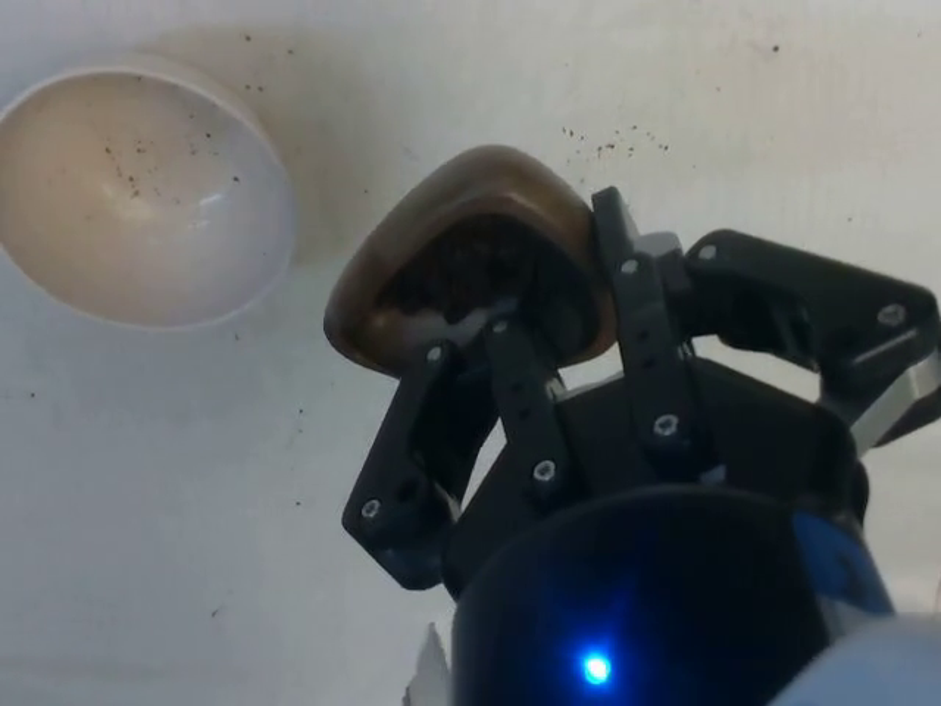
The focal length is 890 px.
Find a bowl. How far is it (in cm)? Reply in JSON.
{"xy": [149, 199], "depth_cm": 40.7}
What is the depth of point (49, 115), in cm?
36.8
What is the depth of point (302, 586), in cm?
62.0
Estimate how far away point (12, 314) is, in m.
0.45
